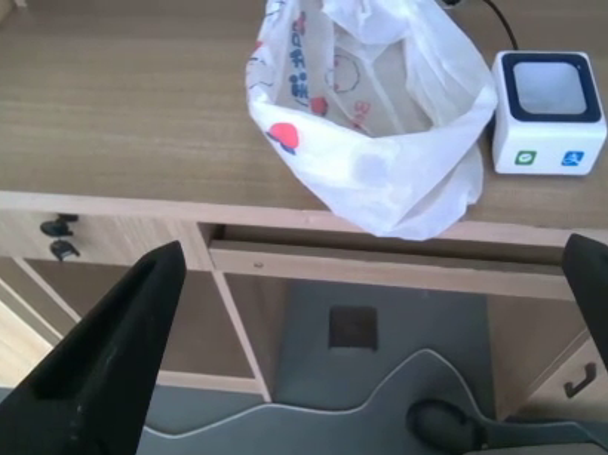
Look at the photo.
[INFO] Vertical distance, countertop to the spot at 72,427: 11.3 inches.
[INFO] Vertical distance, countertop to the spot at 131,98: 0.0 inches.
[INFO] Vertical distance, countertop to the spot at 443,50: 1.5 inches.
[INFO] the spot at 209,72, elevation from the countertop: 0.0 inches.
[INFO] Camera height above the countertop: 14.3 inches.
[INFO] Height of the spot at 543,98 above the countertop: 2.4 inches.
